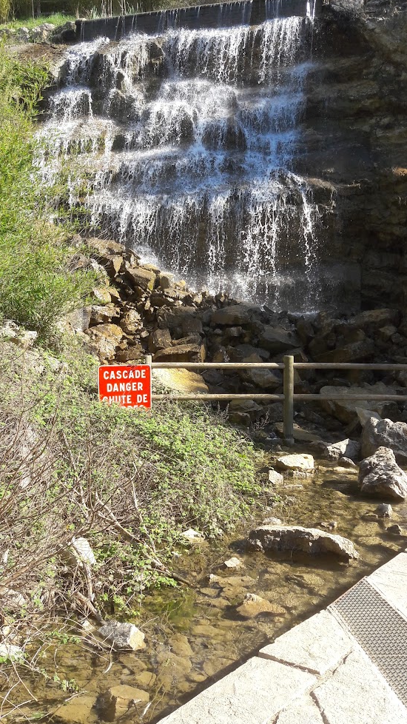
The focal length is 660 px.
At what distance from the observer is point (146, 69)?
17481mm

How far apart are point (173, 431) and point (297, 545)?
1367 millimetres

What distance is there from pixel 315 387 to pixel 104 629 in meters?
6.49

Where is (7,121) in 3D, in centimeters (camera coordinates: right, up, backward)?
(-225, 276, -764)

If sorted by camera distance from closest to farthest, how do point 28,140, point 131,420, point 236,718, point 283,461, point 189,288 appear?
point 236,718 < point 131,420 < point 283,461 < point 28,140 < point 189,288

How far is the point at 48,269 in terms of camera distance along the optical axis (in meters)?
7.41

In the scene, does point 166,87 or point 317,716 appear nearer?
point 317,716

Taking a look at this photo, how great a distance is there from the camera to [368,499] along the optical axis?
5552mm

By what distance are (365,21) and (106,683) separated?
51.9 ft

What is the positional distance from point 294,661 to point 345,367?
501 cm

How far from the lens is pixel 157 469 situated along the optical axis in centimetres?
448

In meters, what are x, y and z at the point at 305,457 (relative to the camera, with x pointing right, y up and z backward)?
(1.01, -0.94, -6.48)

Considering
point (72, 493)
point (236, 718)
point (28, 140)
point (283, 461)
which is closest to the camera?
point (236, 718)

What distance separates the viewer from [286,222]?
1374 centimetres

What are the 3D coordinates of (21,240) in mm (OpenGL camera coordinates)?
(-1911, 1280, -6993)

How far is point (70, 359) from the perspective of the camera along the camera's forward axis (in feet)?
21.2

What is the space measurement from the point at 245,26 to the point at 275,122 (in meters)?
3.05

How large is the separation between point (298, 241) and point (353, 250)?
1385 mm

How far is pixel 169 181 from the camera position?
1498cm

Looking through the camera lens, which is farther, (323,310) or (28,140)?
(323,310)

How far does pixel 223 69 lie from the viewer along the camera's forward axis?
1684 cm

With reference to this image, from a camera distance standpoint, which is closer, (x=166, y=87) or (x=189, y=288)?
(x=189, y=288)

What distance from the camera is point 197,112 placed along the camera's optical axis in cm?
1619
